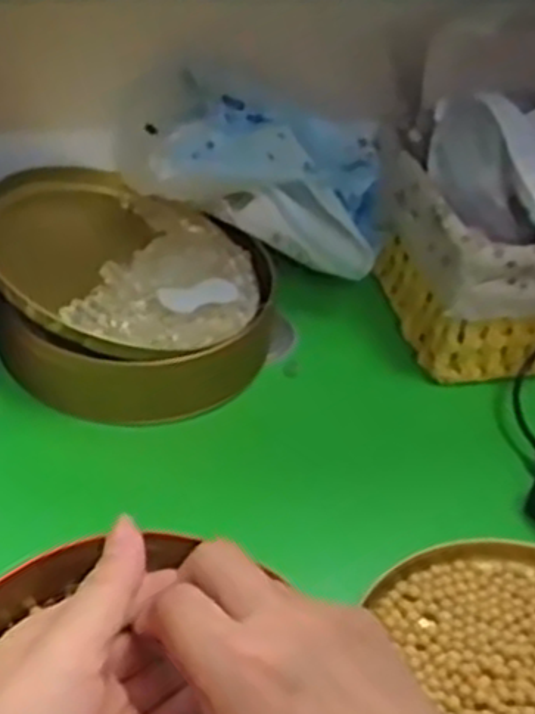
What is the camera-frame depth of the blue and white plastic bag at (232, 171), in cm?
61.2
